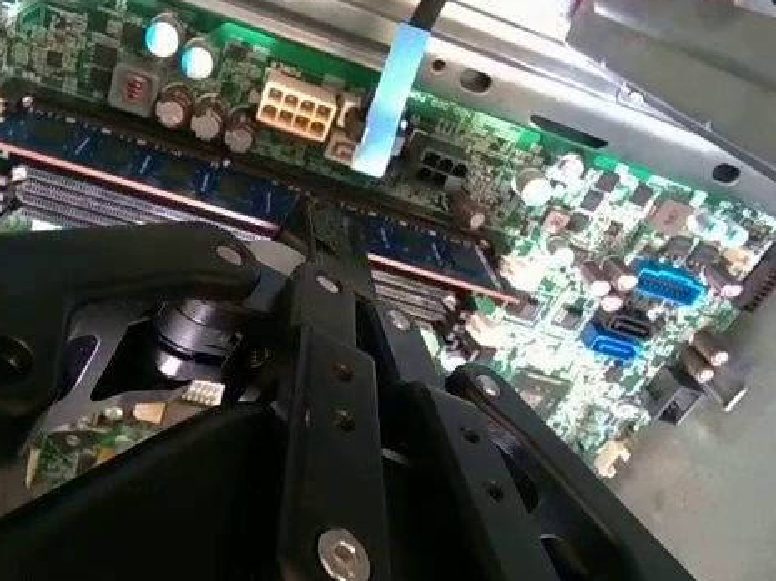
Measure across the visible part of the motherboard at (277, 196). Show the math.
Real size ~ 22.9 cm
Edge pixels: (15, 103), (739, 360)
Size in pixels = sqrt((739 - 15)**2 + (360 - 103)**2) = 768 px
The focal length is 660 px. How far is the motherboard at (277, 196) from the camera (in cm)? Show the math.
Distance from the camera = focal length * real size / size in pixels = 660 * 22.9 / 768 = 19.7 cm
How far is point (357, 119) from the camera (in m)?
0.17
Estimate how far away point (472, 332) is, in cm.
19.4
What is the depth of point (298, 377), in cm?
8.7
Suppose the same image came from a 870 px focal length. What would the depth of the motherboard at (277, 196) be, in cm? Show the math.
Distance from the camera = focal length * real size / size in pixels = 870 * 22.9 / 768 = 25.9 cm
